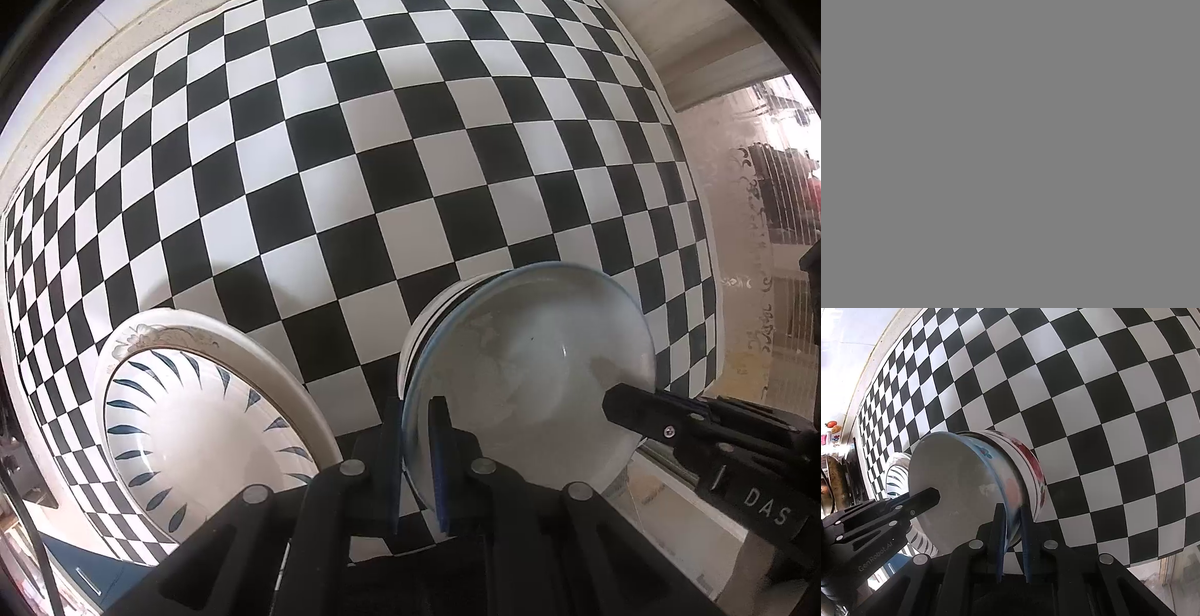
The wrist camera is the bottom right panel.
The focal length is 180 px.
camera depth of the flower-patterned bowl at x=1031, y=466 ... 138 mm.
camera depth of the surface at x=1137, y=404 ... 133 mm.
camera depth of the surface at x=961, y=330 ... 207 mm.
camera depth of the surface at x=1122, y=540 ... 159 mm.
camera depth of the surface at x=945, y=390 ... 237 mm.
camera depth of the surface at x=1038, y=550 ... 72 mm.
